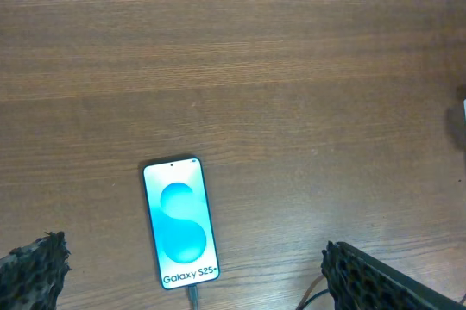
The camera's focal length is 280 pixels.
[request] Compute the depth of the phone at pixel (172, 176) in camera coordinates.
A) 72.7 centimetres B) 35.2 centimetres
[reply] B)
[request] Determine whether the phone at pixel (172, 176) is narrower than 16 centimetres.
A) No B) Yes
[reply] B)
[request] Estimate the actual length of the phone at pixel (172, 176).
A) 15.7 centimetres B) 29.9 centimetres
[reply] A)
